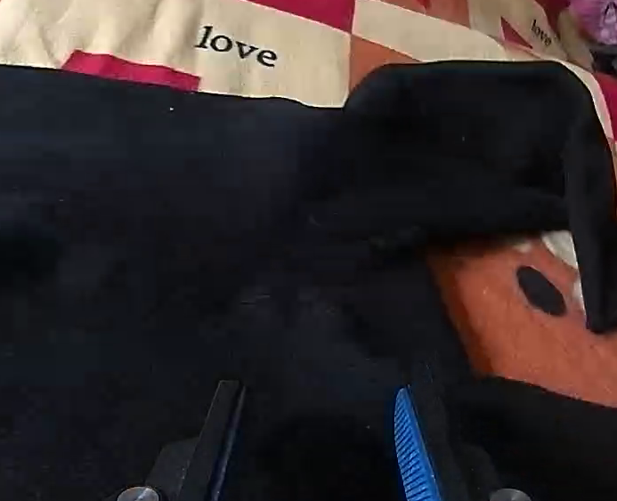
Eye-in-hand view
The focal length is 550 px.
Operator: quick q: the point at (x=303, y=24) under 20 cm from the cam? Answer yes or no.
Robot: No.
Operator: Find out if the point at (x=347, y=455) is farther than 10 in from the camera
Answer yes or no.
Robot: No.
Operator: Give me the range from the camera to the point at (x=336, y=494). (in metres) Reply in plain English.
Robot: The estimated depth of the point at (x=336, y=494) from the camera is 0.122 m.
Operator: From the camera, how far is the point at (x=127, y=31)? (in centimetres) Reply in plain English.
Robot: The point at (x=127, y=31) is at a depth of 32.9 cm.
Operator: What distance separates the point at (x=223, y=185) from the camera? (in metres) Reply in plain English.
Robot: The depth of the point at (x=223, y=185) is 0.205 m.
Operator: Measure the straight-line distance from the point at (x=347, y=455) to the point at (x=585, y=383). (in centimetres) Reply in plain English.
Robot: The real-world distance between the point at (x=347, y=455) and the point at (x=585, y=383) is approximately 12.9 cm.
